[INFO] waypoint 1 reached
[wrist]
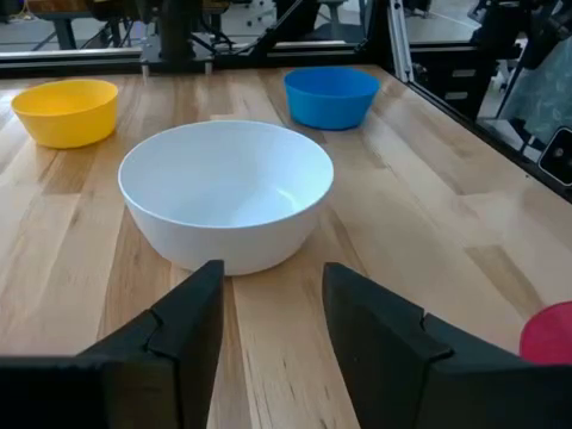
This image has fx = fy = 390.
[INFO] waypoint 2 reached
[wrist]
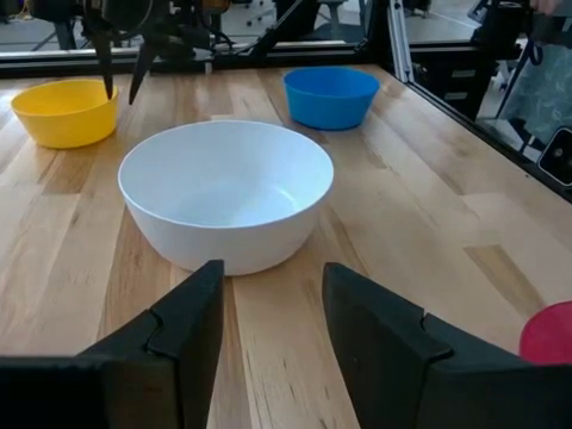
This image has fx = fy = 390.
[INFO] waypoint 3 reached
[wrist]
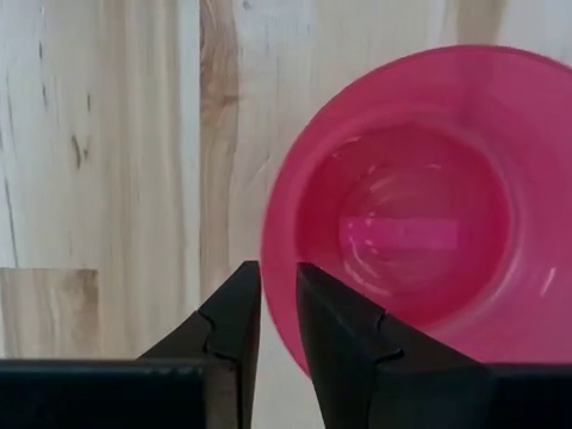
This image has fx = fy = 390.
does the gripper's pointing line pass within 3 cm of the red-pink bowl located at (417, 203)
no
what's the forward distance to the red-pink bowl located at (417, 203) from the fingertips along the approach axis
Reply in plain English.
Roughly 5.7 cm ahead of the tips.
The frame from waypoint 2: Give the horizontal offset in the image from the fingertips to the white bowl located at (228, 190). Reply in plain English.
That's 2.4 cm to the left.
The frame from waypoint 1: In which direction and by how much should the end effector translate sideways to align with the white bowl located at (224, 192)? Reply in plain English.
About 2.7 cm to the left.
